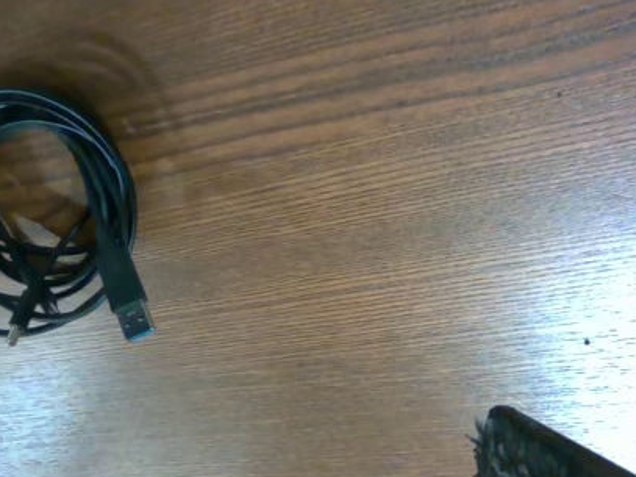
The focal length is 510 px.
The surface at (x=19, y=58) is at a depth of 21.0 centimeters.
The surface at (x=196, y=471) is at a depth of 26.9 centimeters.
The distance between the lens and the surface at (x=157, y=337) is 24.7 centimeters.
